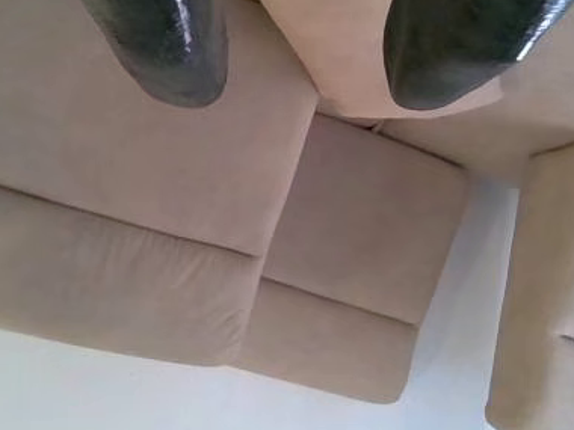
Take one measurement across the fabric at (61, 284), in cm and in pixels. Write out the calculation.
Actual size ≈ 20.5 cm
Edges: (46, 336), (82, 212)
Size in the image = √((82 - 46)² + (336 - 212)²) = 129 px
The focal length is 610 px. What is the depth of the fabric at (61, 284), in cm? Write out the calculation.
Distance = focal length · actual size / size in the image = 610 · 20.5 / 129 = 96.9 cm
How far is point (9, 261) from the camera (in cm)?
92.3
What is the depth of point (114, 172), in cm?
95.2
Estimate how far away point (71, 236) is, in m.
0.946
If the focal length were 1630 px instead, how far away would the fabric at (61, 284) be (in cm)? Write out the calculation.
Distance = focal length · actual size / size in the image = 1630 · 20.5 / 129 = 259.0 cm
